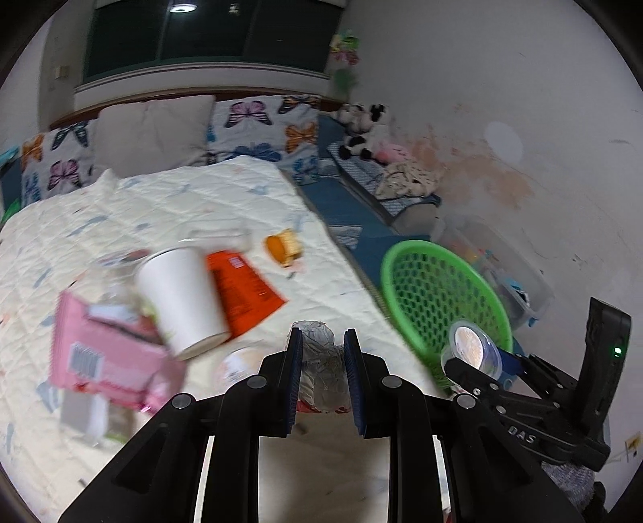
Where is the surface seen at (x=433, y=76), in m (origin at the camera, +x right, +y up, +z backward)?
(0.555, 0.967, -0.829)

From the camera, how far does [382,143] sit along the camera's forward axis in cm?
111.9

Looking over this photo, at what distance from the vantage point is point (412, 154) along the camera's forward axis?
3.652 ft

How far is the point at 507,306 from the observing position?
55.5 centimetres

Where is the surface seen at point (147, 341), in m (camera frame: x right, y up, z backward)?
(-0.140, -0.054, -0.159)

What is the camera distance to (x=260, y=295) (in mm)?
254

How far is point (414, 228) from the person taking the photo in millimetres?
1024

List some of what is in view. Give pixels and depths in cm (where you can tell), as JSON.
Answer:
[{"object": "orange-red wrapper", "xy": [245, 290], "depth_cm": 25.1}, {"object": "white paper cup", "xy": [181, 297], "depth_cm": 17.4}, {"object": "orange peel", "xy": [283, 250], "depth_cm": 30.2}, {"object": "clear storage box", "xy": [494, 257]}, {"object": "crumpled paper wrapper", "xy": [319, 362], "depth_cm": 11.4}, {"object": "pink packet", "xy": [108, 354]}]

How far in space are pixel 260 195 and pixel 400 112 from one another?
3.705 ft

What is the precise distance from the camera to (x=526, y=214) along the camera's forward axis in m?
0.665

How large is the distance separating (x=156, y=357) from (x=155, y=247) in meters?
0.189

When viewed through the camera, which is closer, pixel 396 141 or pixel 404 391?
pixel 404 391

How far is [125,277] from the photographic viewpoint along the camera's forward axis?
0.193 meters

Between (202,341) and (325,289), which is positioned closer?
(202,341)

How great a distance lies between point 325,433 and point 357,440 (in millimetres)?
29

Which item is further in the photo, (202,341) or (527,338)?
(527,338)

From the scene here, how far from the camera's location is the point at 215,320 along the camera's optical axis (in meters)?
0.184

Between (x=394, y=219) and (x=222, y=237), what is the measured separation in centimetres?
85.2
